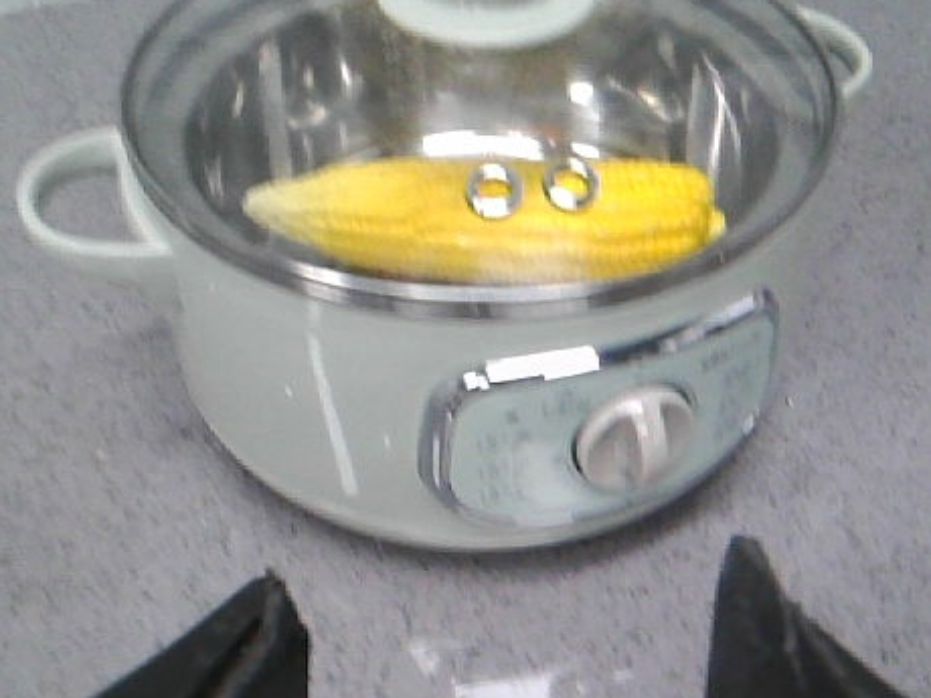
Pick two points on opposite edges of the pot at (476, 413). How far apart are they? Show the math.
True size: about 22.3 cm
Edges: (77, 269), (802, 269)
Apparent size = 802 - 77 = 725 px
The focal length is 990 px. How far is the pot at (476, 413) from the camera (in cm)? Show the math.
Depth = focal length * true size / apparent size = 990 * 22.3 / 725 = 30.5 cm
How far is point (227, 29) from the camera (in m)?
0.360
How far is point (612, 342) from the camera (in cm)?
27.7
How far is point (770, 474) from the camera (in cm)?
40.0
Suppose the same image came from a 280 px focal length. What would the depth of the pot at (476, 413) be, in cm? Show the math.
Depth = focal length * true size / apparent size = 280 * 22.3 / 725 = 8.6 cm
